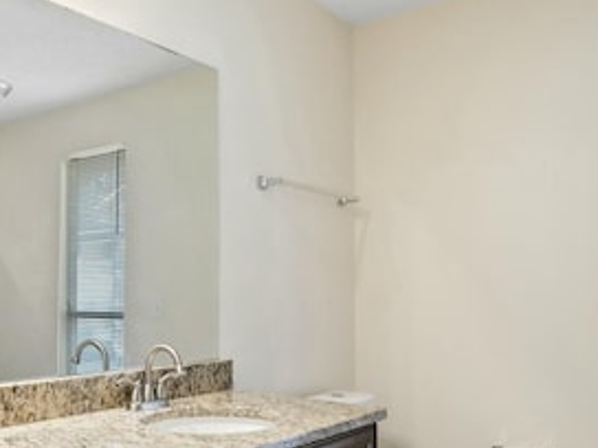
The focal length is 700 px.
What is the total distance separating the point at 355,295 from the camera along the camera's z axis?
3257mm

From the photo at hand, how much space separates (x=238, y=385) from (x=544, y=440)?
1203 millimetres

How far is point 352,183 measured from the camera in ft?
10.9

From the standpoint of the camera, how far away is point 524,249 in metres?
2.96

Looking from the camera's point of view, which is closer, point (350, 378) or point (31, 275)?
point (31, 275)

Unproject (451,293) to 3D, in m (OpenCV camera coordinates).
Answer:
(0.60, 0.30, 3.07)

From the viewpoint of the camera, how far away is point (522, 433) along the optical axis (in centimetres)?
288

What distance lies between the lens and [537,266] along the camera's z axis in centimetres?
293

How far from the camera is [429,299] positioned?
10.2 feet

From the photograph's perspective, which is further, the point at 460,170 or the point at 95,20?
the point at 460,170

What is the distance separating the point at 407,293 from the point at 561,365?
64 cm

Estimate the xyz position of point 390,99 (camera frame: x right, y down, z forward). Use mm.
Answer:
(362, -522, 3299)

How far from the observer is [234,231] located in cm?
247

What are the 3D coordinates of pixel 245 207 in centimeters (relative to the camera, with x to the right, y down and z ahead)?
(-20, -6, 254)

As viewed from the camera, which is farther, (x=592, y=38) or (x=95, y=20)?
(x=592, y=38)

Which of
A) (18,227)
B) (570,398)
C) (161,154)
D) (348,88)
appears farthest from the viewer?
(348,88)

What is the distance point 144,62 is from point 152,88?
9 cm

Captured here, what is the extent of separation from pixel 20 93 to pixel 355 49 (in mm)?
1897

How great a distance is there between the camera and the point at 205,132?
94.8 inches

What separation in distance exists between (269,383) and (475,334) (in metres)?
0.90

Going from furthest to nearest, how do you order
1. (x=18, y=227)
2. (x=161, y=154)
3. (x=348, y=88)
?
(x=348, y=88) → (x=161, y=154) → (x=18, y=227)

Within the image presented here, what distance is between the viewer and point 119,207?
2.14 metres

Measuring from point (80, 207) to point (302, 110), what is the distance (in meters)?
1.21
